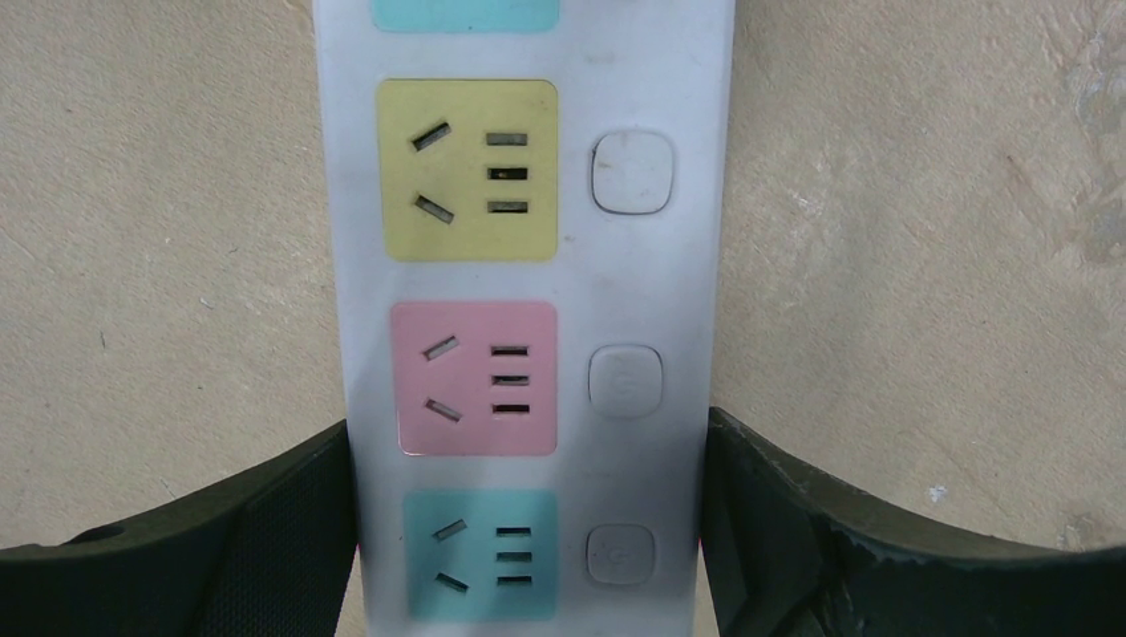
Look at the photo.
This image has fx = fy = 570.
Q: Length of the straight line joining the socket located at (470, 348) and the long white power strip located at (526, 113)?
[a] 1.8 inches
[b] 1.2 inches
A: [a] 1.8 inches
Q: Report the depth value at the yellow outlet located at (466, 129).
[a] 2.0 inches
[b] 4.2 inches
[c] 1.0 inches
A: [b] 4.2 inches
Q: Estimate the camera's range to the socket located at (470, 348).
[a] 4.6 inches
[b] 8.4 inches
A: [a] 4.6 inches
Q: Quick one: is the socket located at (470, 348) under 3 inches wide?
[a] Yes
[b] No
A: [a] Yes
Q: How wide does the yellow outlet located at (466, 129) measure?
[a] 2.1 inches
[b] 1.3 inches
[c] 3.3 inches
A: [b] 1.3 inches
Q: Report the depth value at the long white power strip located at (526, 113).
[a] 7.8 inches
[b] 4.2 inches
[c] 2.3 inches
[d] 1.2 inches
A: [b] 4.2 inches
